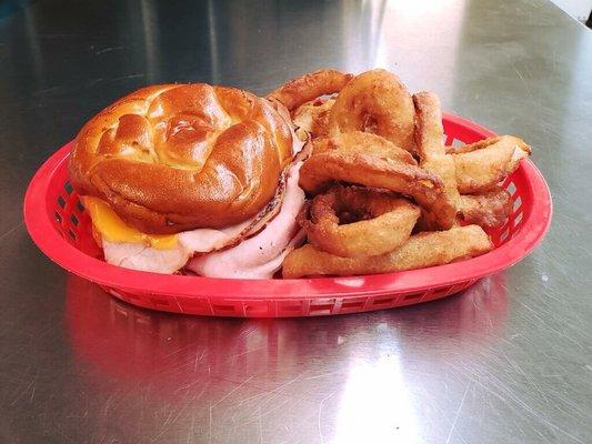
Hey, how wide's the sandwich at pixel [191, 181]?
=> 114 millimetres.
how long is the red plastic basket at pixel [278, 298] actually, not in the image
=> 232 millimetres.
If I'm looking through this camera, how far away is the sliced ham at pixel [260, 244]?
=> 457 millimetres.
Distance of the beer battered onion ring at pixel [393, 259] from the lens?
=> 436 millimetres.
